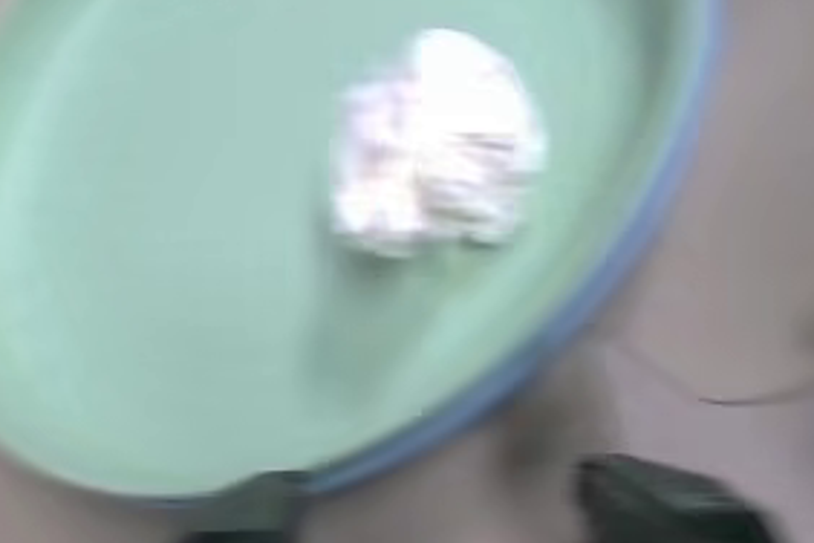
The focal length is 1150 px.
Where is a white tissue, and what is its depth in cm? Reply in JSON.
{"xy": [440, 154], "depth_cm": 22.1}
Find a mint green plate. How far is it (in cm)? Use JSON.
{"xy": [151, 324], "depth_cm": 26.4}
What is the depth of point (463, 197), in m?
0.221
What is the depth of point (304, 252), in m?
0.251
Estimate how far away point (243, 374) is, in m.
0.245
